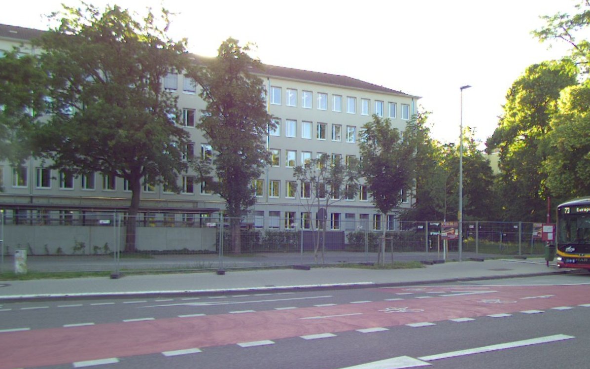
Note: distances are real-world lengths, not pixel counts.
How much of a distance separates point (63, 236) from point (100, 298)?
27560mm

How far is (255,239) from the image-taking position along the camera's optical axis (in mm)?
41448

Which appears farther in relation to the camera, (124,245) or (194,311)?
(124,245)

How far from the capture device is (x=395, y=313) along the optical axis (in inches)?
333

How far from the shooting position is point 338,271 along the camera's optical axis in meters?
17.4

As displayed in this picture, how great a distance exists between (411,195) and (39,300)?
50811 mm

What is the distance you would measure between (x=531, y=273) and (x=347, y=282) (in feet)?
26.1

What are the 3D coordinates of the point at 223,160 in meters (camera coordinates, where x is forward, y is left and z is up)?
(34.79, 5.03, 1.60)

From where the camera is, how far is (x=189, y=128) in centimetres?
4969

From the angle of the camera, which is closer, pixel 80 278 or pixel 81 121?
pixel 80 278

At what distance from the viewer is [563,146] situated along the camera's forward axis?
3597 cm

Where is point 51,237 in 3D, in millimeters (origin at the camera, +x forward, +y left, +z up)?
(36099, 17643, -3767)

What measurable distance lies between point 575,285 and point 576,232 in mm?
8691

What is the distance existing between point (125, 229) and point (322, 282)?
1026 inches

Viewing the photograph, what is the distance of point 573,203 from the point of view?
1955cm

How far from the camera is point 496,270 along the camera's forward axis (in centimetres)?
1856

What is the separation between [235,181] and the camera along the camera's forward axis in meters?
37.5

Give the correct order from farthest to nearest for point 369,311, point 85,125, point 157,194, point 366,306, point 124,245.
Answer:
point 157,194 → point 124,245 → point 85,125 → point 366,306 → point 369,311

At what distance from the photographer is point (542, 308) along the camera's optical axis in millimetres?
9170

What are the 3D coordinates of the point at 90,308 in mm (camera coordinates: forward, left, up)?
(9763, 4057, -2386)

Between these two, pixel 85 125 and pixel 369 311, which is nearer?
pixel 369 311

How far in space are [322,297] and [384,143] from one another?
11.4 metres

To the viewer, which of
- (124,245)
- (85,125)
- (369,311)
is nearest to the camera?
(369,311)
